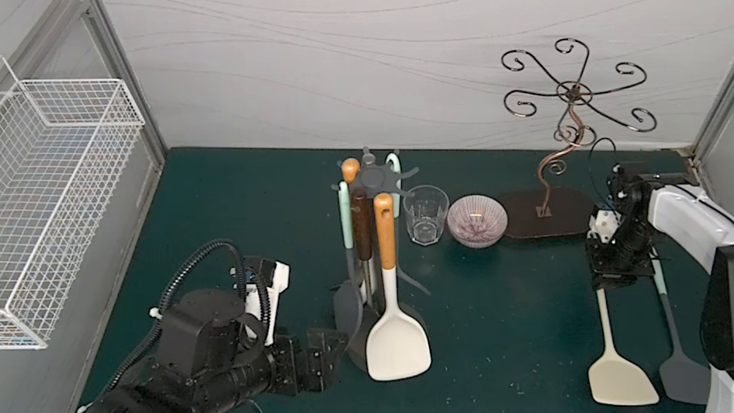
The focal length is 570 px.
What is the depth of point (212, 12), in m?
1.009
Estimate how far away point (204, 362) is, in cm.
50.9
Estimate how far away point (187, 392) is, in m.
0.495
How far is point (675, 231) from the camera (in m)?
0.699
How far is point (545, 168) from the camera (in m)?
1.014
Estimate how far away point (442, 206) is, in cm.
106.5
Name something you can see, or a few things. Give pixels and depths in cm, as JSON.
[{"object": "brown metal scroll stand", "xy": [544, 212], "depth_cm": 111.1}, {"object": "clear drinking glass", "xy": [424, 205], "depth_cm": 108.5}, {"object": "grey utensil mint handle", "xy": [347, 293], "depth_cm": 88.5}, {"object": "grey utensil rack stand", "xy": [376, 179], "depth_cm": 64.8}, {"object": "pink striped bowl", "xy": [477, 220], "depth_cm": 110.1}]
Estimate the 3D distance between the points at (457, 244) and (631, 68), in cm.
42.1
